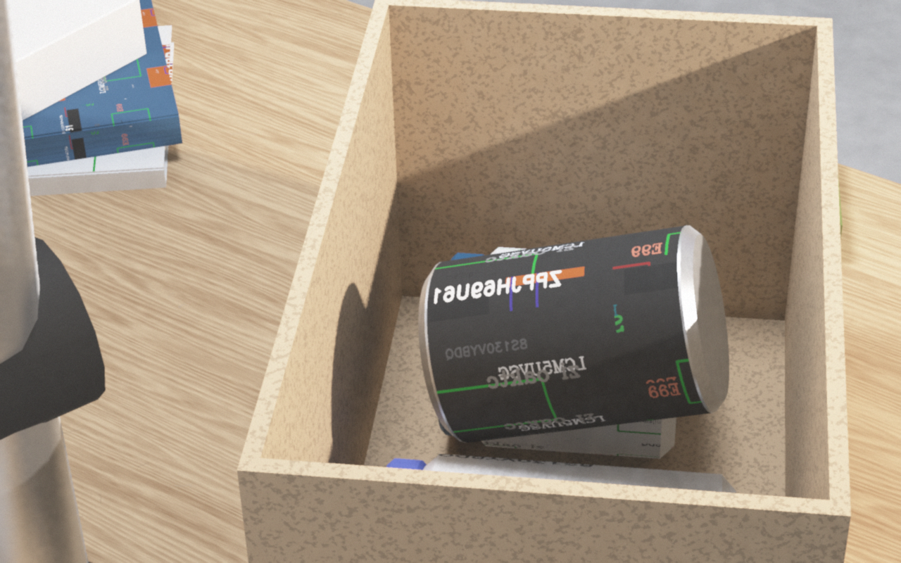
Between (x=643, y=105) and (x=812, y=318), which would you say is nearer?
(x=812, y=318)

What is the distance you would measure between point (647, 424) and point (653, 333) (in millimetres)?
106

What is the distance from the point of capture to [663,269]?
2.503 ft

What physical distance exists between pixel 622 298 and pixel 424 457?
0.588ft

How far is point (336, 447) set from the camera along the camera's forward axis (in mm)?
824

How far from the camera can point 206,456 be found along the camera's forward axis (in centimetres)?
91.6

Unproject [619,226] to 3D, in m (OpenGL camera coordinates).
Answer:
(0.080, 0.026, -0.952)

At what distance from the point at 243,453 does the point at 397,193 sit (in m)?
0.304

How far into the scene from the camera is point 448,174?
3.102 feet

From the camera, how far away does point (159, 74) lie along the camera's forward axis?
1103 millimetres

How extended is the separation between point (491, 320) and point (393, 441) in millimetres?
156

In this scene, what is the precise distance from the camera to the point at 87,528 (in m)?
0.882

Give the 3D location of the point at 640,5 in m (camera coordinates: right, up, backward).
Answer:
(0.265, 0.383, -2.805)

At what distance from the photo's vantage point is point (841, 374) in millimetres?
697

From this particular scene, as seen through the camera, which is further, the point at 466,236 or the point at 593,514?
the point at 466,236

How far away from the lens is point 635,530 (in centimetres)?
66.1

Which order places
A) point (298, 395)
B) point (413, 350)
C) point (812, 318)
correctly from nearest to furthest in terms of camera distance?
point (298, 395) < point (812, 318) < point (413, 350)
